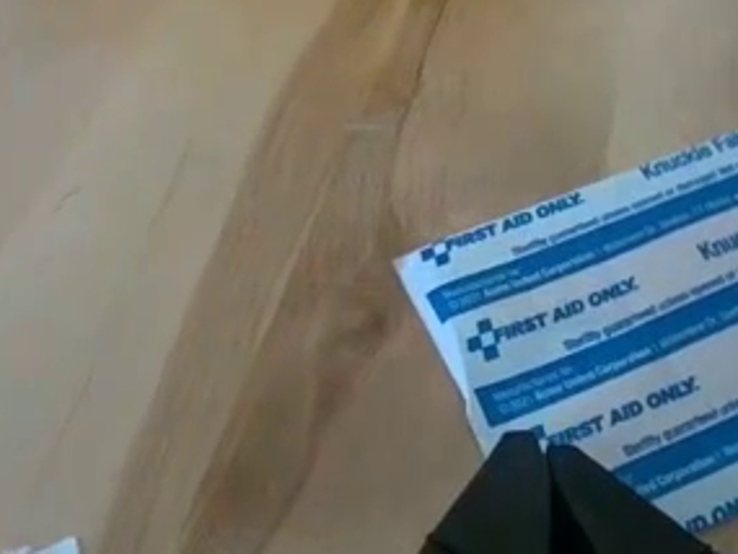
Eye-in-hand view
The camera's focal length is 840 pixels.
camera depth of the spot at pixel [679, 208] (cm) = 11.2
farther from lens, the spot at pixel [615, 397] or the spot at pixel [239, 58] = spot at pixel [239, 58]
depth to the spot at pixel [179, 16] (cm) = 13.8
